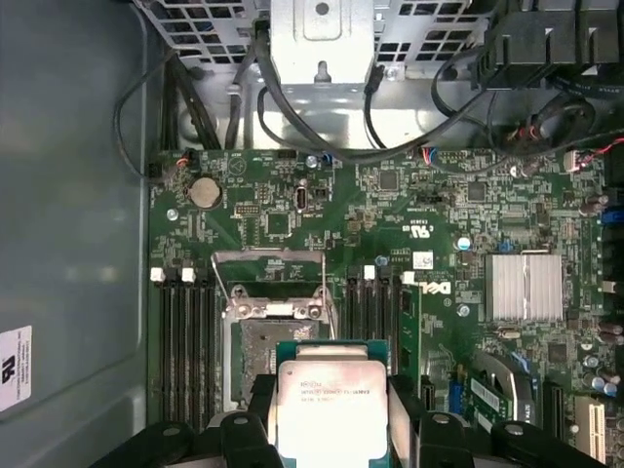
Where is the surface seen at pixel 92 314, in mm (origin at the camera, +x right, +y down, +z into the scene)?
(-115, 40, 203)

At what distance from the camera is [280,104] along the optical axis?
7.88 inches

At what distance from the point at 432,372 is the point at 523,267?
89mm

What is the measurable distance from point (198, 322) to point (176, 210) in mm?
77

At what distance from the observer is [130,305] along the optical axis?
24.3 cm

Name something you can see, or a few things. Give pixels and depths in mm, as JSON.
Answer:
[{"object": "green motherboard", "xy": [429, 195], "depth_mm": 254}, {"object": "cpu cover", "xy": [268, 255], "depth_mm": 252}]

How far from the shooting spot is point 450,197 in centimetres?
25.5

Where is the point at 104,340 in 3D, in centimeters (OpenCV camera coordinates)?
(-11.5, 5.7, 21.5)

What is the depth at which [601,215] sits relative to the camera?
25.2 cm

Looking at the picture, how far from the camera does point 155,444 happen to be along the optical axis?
0.097 m

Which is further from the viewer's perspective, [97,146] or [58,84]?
[97,146]

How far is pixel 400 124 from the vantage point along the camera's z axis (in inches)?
10.71

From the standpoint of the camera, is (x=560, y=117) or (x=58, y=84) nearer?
(x=58, y=84)

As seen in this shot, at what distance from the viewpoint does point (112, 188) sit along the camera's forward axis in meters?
0.223

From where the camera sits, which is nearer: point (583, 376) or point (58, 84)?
point (58, 84)

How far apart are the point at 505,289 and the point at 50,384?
25.3 cm

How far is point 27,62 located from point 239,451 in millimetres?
168

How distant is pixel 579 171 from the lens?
0.253 m
